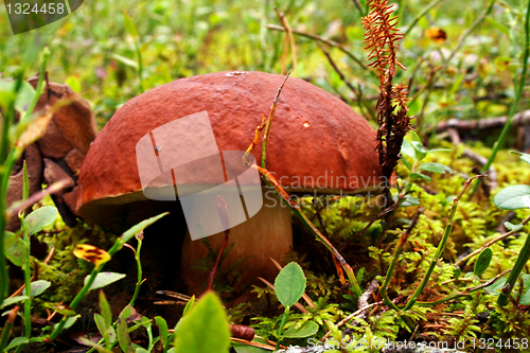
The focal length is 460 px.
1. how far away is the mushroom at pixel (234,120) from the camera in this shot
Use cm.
Roughly 17.7 cm.
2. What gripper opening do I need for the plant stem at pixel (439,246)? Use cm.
Something like 0.2 cm.
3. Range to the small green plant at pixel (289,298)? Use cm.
Looks like 15.3 cm.
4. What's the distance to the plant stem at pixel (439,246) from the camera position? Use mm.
153 mm.
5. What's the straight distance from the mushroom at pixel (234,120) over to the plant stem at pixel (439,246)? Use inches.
About 3.4 in.
